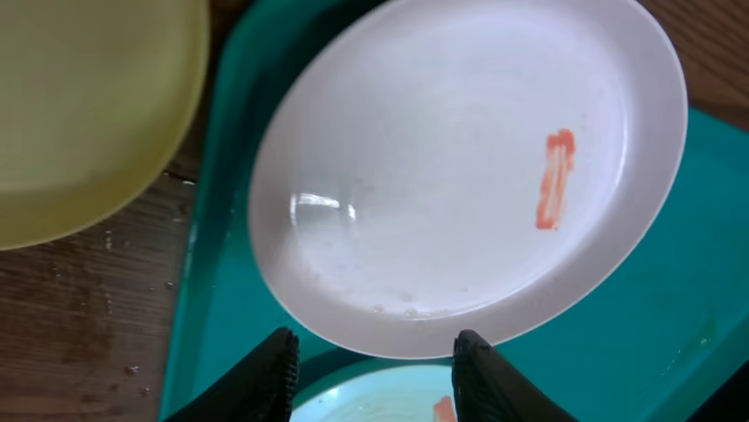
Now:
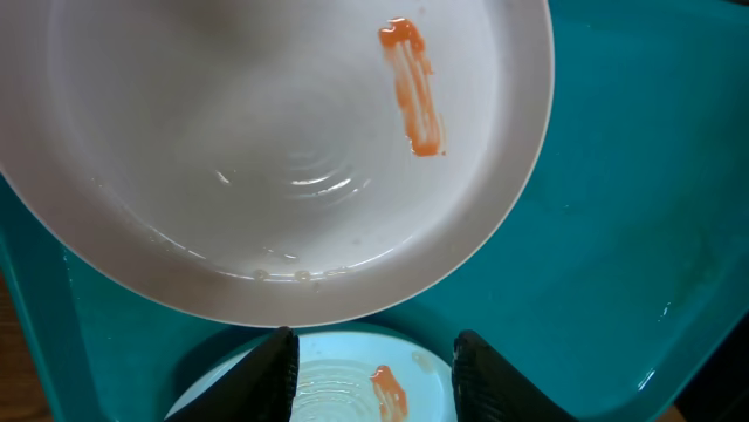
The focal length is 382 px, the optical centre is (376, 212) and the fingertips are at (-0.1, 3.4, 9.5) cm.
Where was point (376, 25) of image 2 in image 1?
[548, 131]
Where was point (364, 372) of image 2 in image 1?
[431, 400]
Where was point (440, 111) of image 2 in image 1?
[566, 199]
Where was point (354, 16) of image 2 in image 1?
[531, 120]
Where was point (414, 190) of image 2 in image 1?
[523, 254]
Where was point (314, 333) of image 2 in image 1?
[406, 365]
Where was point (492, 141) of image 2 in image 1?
[597, 226]
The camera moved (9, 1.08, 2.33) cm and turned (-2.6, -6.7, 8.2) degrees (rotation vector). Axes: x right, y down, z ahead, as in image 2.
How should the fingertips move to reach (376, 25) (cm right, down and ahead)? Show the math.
In image 1: (548, 131)
Lens distortion: small
With the camera's turn undone = (548, 131) rotated by (2.6, 6.7, -8.2) degrees = (591, 78)
Disparity in x = 591 - 376 = 215 px
Pixels from centre = 591 - 376 = 215 px
Depth = (focal length · move right - pixels from centre · move ahead) / disparity = (382 · 9 - 215 · 2.33) / 215 = (3438 - 500.95) / 215 = 2937.05 / 215 = 13.7 cm
Right of the camera = (x - centre x) · depth / focal length = (376 - 376) · 13.7 / 382 = 0.0 cm
Down from the camera = (y - centre y) · depth / focal length = (25 - 212) · 13.7 / 382 = -6.7 cm
Offset = (right, down, depth) - fingertips = (0.0, -6.7, 13.7) - (-0.1, 3.4, 9.5) = (0.1, -10.1, 4.2) cm
Between the fingers? no
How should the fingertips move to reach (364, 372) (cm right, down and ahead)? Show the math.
In image 1: (431, 400)
Lens distortion: small
With the camera's turn undone = (431, 400) rotated by (2.6, 6.7, -8.2) degrees = (501, 371)
Disparity in x = 501 - 364 = 137 px
Pixels from centre = 501 - 376 = 125 px
Depth = (focal length · move right - pixels from centre · move ahead) / disparity = (382 · 9 - 125 · 2.33) / 137 = (3438 - 291.25) / 137 = 3146.75 / 137 = 23.0 cm
Right of the camera = (x - centre x) · depth / focal length = (364 - 376) · 23.0 / 382 = -0.7 cm
Down from the camera = (y - centre y) · depth / focal length = (372 - 212) · 23.0 / 382 = 9.6 cm
Offset = (right, down, depth) - fingertips = (-0.7, 9.6, 23.0) - (-0.1, 3.4, 9.5) = (-0.6, 6.2, 13.5) cm
Between the fingers? no
